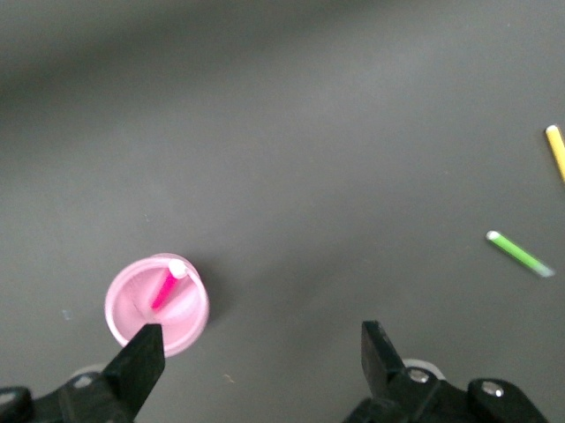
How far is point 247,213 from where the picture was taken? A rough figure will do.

Around 43 cm

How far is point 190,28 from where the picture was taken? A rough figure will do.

Around 44 cm

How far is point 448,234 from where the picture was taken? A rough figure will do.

Around 50 cm

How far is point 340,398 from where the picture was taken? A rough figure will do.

Around 44 cm

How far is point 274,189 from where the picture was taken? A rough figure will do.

Around 44 cm

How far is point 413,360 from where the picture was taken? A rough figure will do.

Around 44 cm

